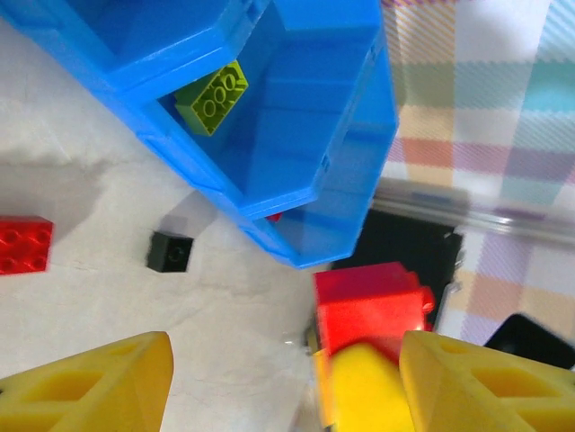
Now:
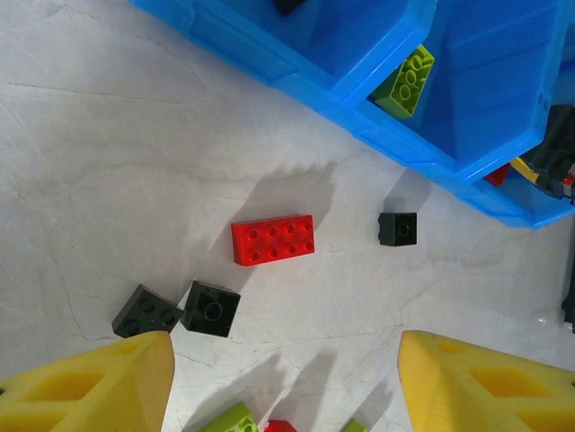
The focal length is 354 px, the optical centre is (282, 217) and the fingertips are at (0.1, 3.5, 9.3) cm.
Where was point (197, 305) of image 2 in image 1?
out of view
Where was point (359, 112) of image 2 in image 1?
[145, 114]
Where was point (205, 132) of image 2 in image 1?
out of view
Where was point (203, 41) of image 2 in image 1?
out of view
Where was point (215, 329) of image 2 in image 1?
out of view
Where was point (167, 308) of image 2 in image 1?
out of view
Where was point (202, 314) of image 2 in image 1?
out of view
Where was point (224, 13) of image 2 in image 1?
out of view
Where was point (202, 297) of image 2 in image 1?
out of view
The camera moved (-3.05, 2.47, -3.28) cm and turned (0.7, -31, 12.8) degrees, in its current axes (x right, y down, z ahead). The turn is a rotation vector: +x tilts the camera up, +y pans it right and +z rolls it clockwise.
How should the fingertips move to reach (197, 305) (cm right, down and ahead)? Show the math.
Same point in image 1: out of view, so can't triangulate
Depth ~ 24.0 cm
Right of the camera = (x - centre x) * depth / focal length = (197 - 282) * 24.0 / 354 = -5.8 cm
Down from the camera = (y - centre y) * depth / focal length = (305 - 217) * 24.0 / 354 = 6.0 cm
From the fingertips = (right, down, depth) - fingertips = (-5.8, 6.0, 24.0) - (0.1, 3.5, 9.3) = (-5.9, 2.5, 14.7) cm
Would the fingertips close on that exact spot? no
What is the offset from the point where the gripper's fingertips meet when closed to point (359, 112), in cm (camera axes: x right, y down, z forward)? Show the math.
Same point in image 1: (145, 114)
Lens distortion: small
Corrected for the turn = (145, 114) rotated by (-0.7, 31, -12.8) degrees = (324, 135)
Parallax in x = 324 - 359 = -35 px
Pixels from centre = 324 - 282 = 42 px
Depth = (focal length * move right - pixels from centre * move ahead) / parallax = (354 * (-3.05) - 42 * (-3.28)) / (-35) = (-1079.7 - (-137.76)) / (-35) = -941.94 / (-35) = 26.9 cm
Right of the camera = (x - centre x) * depth / focal length = (359 - 282) * 26.9 / 354 = 5.9 cm
Down from the camera = (y - centre y) * depth / focal length = (112 - 217) * 26.9 / 354 = -8.0 cm
From the fingertips = (right, down, depth) - fingertips = (5.9, -8.0, 26.9) - (0.1, 3.5, 9.3) = (5.8, -11.5, 17.6) cm
Would the fingertips close on that exact spot? no
